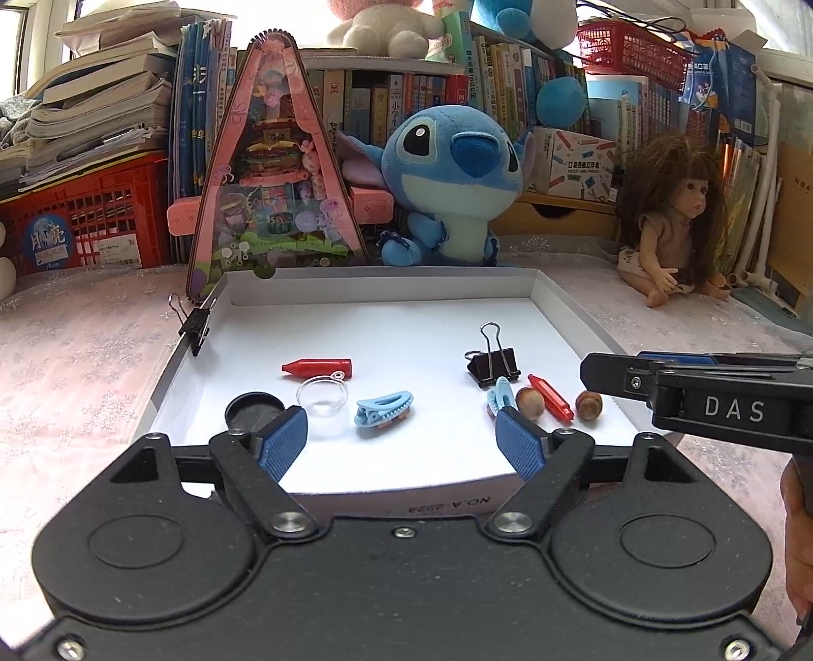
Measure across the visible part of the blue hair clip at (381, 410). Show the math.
Real span: about 3.4 cm
Edge pixels: (355, 416), (411, 404)
Span in pixels = sqrt((411 - 355)^2 + (416 - 404)^2) = 57 px
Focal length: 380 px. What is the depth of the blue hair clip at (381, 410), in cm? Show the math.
Distance = focal length * real span / span in pixels = 380 * 3.4 / 57 = 22.7 cm
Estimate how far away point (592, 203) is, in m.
0.491
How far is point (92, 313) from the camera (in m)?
0.284
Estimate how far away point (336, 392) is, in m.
0.236
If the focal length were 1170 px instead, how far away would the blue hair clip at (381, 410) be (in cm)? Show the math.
Distance = focal length * real span / span in pixels = 1170 * 3.4 / 57 = 69.8 cm
